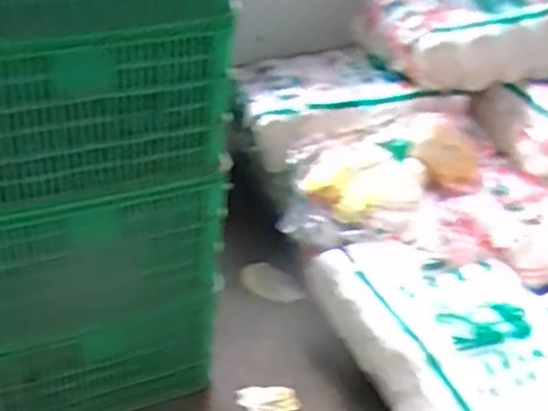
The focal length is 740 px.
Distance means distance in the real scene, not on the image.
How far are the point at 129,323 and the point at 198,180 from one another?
1.049 feet

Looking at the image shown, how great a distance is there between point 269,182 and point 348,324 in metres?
0.374

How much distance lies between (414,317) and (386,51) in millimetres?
518

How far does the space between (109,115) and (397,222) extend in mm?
642

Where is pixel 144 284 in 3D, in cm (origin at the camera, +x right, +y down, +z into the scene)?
(-22.8, 13.9, 129.2)

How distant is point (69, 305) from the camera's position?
1239mm

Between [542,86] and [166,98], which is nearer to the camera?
[166,98]

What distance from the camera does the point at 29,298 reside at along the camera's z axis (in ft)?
3.920

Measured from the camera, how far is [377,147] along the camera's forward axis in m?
1.447

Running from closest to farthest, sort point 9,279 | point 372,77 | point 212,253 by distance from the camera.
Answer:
point 9,279 < point 212,253 < point 372,77

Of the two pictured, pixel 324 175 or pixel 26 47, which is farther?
pixel 324 175

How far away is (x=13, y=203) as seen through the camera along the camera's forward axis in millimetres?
1059

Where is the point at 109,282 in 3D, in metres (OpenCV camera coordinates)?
(-0.282, 0.132, 1.253)

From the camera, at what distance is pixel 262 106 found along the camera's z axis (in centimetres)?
144.3

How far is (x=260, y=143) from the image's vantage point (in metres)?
1.470

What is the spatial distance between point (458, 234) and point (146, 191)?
58.8cm

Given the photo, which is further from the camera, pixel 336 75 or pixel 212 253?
pixel 336 75

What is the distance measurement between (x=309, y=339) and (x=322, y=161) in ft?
1.314

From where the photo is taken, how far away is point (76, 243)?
1.174 m

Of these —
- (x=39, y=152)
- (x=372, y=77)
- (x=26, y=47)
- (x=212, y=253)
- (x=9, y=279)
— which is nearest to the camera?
(x=26, y=47)

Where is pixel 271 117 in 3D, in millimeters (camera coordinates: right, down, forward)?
(-5, -167, 1415)

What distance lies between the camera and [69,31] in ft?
2.616

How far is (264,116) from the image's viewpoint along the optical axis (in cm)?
141.4
